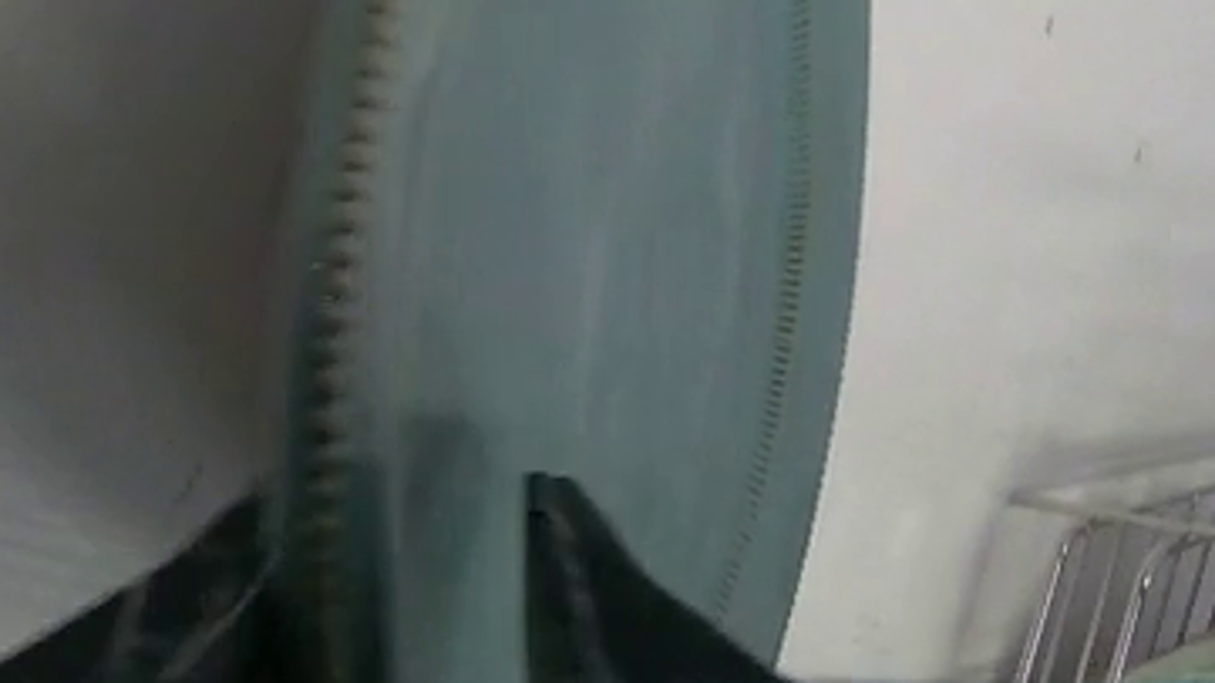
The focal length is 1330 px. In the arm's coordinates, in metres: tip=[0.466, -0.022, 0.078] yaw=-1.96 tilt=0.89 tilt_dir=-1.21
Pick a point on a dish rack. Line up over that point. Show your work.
Dish rack: at (1135, 570)
Spot straight below the gripper: (165, 369)
Gap right in the image: about 0.369 m
Gap up in the image: about -0.161 m
Image right, in the arm's axes = (cos(yaw), sin(yaw)) = (cos(-1.96), sin(-1.96)) = (-0.379, -0.925)
Image up, in the arm's axes = (-sin(yaw), cos(yaw)) = (0.925, -0.379)
Move = gap right * image right + gap up * image up = 0.369 * (-0.379, -0.925) + (-0.161) * (0.925, -0.379) = (-0.289, -0.280) m
New position = tip + move = (0.466, -0.022) + (-0.289, -0.280) = (0.177, -0.302) m
Distance to move = sqrt((-0.289)^2 + (-0.280)^2) = 0.402 m
Lined up already (within 0.02 m)? 0.402 >= 0.02, so no
